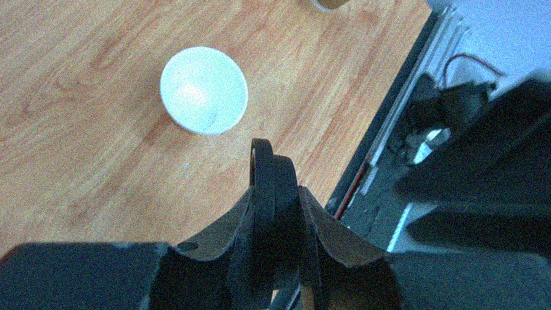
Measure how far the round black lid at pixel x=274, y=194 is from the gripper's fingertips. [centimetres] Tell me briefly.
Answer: The round black lid at pixel x=274, y=194 is located 2.8 cm from the end effector's fingertips.
